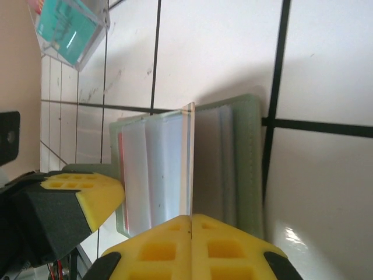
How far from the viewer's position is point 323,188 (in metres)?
0.086

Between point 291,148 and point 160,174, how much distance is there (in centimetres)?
8.5

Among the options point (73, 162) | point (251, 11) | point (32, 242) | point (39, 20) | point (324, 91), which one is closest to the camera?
point (324, 91)

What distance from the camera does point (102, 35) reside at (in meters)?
0.248

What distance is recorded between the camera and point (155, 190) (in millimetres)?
158

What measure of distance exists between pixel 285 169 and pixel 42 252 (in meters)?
0.189

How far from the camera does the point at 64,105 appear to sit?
1.241ft

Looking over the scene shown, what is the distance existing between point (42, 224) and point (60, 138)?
10.59 inches

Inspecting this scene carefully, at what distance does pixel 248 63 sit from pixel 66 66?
35.4 cm

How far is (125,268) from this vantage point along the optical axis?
5.7 cm

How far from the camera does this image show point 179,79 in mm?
150

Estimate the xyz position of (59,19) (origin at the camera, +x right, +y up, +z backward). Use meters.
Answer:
(-0.137, 0.133, -0.247)

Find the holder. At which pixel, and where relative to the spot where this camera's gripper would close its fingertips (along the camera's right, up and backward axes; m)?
[248,158], offset (0.027, 0.027, -0.015)

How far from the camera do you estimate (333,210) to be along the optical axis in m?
0.084

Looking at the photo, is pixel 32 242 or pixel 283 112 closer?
pixel 283 112

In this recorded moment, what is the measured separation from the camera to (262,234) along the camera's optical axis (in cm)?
10.4

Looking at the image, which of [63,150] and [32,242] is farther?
[63,150]

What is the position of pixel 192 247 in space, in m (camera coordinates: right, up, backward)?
(0.002, -0.030, -0.066)
